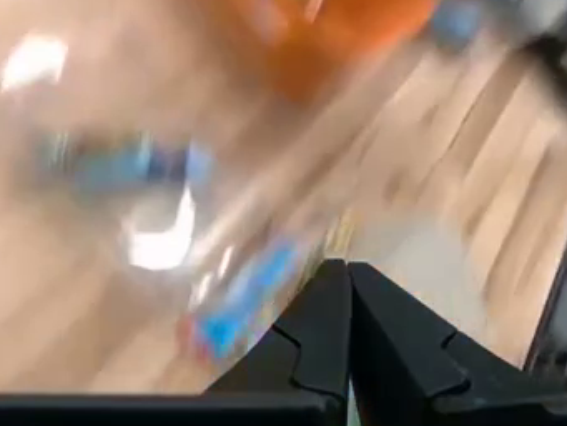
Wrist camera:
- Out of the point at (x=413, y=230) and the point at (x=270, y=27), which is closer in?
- the point at (x=270, y=27)
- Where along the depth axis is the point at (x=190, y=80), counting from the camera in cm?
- 47.2 centimeters
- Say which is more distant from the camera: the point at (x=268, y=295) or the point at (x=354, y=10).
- the point at (x=354, y=10)
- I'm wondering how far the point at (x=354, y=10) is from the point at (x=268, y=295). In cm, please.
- 31.9 centimeters
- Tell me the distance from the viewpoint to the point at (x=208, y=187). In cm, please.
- 45.1 centimeters
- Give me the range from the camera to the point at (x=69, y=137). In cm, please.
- 39.8 centimeters
